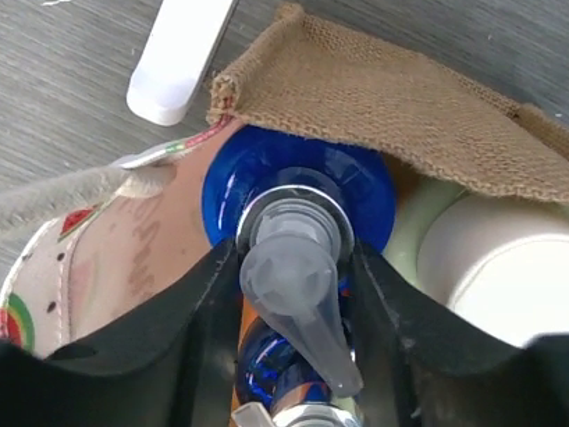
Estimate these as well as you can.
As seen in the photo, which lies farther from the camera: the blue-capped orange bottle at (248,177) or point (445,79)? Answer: point (445,79)
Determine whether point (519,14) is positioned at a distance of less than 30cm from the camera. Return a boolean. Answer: True
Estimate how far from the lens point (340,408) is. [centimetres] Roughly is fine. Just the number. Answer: 15
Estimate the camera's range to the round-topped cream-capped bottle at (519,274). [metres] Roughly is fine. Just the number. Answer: 0.13
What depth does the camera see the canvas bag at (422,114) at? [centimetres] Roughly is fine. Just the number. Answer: 15
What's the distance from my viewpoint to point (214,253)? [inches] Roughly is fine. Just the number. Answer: 5
